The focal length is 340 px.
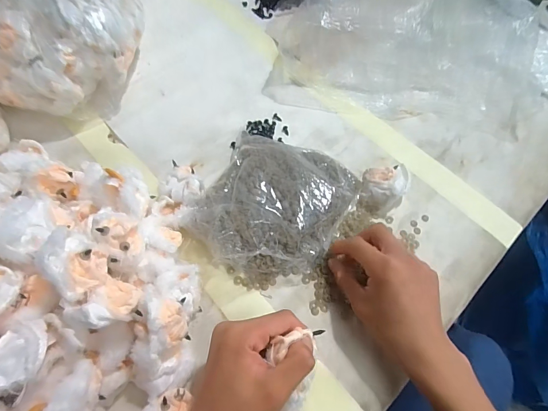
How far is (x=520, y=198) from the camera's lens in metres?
0.441

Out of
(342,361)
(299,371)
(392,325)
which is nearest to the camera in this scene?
(299,371)

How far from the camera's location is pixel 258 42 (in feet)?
1.921

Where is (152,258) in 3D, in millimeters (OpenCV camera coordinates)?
(-125, 54, 347)

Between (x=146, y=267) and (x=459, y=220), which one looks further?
(x=459, y=220)

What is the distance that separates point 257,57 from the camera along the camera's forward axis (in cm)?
56.7

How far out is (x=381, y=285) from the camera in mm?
302

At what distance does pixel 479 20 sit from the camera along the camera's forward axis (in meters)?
0.528

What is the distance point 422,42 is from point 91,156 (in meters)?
0.513

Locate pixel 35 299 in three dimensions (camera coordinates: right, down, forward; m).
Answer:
(-0.199, 0.079, 0.282)

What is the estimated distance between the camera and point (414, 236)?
0.412 metres

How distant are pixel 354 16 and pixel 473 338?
47.7 cm

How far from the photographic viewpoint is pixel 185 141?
48.3 centimetres

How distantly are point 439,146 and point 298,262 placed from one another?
0.922 feet

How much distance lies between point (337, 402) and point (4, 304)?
0.967 ft

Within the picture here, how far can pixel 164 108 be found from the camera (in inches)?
19.90

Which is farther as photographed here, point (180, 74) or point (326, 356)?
point (180, 74)

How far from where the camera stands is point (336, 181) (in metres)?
0.415

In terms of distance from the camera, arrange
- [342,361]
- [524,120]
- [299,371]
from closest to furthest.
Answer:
[299,371] → [342,361] → [524,120]

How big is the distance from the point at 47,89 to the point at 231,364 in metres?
0.398

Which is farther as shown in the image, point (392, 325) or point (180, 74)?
point (180, 74)

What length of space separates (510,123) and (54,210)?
60.7 centimetres

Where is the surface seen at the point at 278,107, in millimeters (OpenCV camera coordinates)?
(6, -150, 519)
